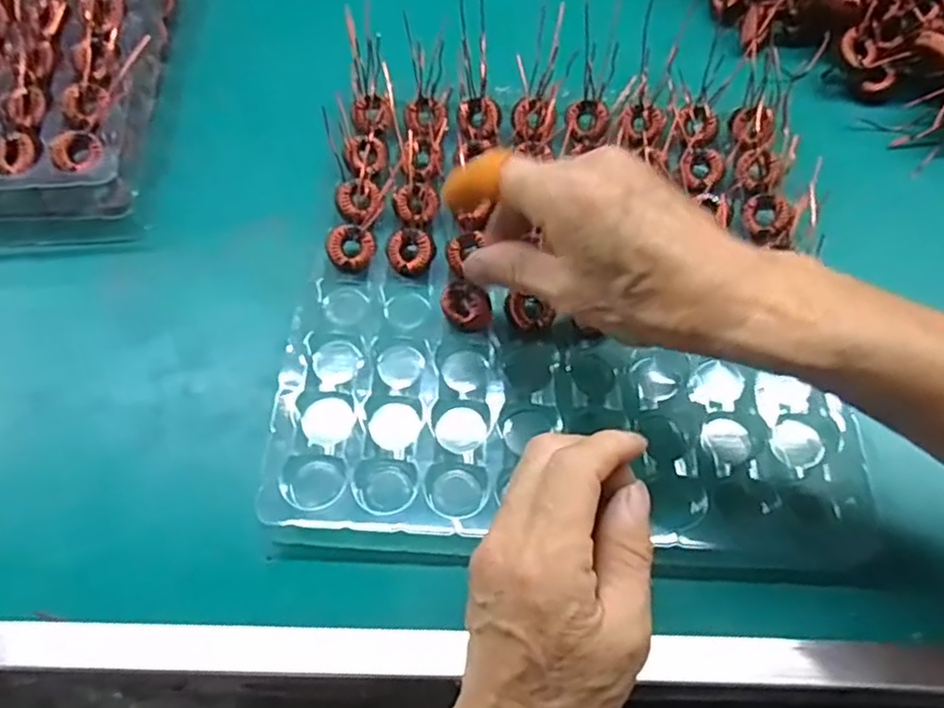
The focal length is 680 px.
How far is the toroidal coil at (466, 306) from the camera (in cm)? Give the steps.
Endpoints: (463, 280), (463, 331)
Physical size ≈ 2.8 cm
Apparent size = 331 - 280 = 51 px
Depth = focal length · physical size / apparent size = 680 · 2.8 / 51 = 37.3 cm
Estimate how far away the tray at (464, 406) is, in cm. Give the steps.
Endpoints: (271, 406), (861, 430)
Physical size ≈ 32.2 cm
Apparent size = √((861 - 271)² + (430 - 406)²) = 590 px
Depth = focal length · physical size / apparent size = 680 · 32.2 / 590 = 37.1 cm
